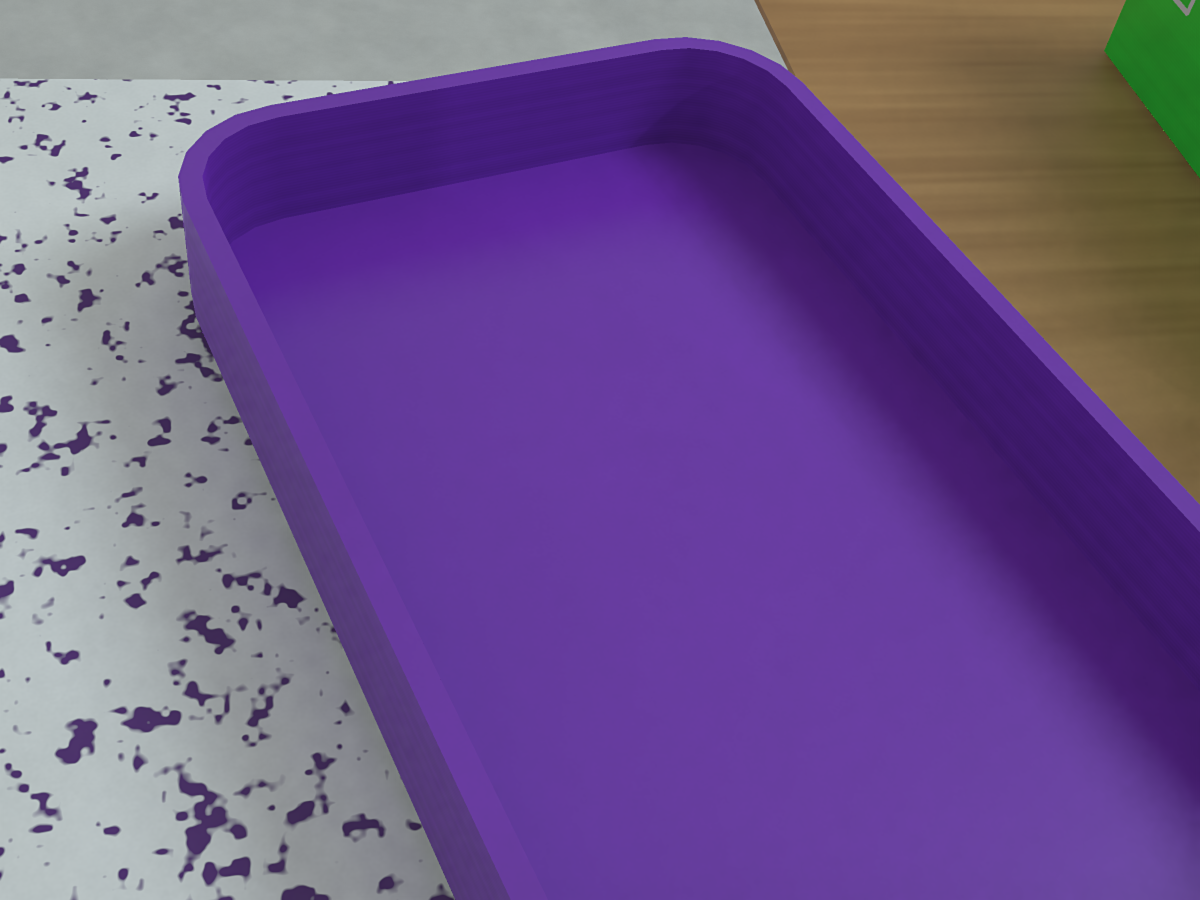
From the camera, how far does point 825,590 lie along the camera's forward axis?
237mm

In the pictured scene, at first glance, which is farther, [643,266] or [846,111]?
[846,111]

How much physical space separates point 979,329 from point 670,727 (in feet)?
0.310

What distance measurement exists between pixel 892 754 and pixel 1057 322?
0.380ft

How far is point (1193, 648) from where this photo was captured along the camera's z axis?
0.231m

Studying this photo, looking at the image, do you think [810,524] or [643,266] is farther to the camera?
[643,266]

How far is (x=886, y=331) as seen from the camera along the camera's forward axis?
281 mm

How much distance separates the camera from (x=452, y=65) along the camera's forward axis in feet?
4.650

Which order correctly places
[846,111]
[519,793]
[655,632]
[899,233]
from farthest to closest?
1. [846,111]
2. [899,233]
3. [655,632]
4. [519,793]

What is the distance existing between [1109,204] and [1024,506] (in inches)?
4.04

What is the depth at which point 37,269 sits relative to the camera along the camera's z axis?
271mm

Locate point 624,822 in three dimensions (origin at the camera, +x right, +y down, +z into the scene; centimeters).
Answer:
(0.3, 5.2, 20.4)

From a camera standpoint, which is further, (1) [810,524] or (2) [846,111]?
(2) [846,111]

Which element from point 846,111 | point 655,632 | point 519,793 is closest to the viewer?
point 519,793

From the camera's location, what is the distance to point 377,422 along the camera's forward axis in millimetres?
249

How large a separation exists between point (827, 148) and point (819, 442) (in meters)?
0.064

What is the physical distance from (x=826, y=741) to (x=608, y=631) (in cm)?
3.7

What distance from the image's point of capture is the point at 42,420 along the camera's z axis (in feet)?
0.810

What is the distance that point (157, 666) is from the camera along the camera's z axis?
0.218 metres

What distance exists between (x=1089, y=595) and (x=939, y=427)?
1.63 inches

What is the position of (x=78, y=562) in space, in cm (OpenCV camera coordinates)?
(-8.2, 1.8, 22.8)

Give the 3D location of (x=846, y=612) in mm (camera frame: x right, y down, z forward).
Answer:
(40, 26, 234)

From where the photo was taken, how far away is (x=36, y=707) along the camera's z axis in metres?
0.211
